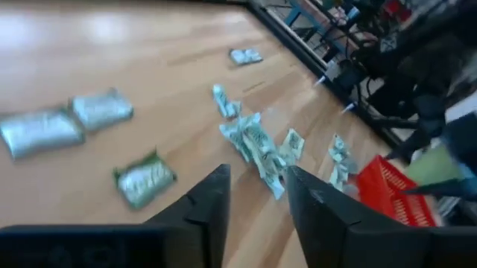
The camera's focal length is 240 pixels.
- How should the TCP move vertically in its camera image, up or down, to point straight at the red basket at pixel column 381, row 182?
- down
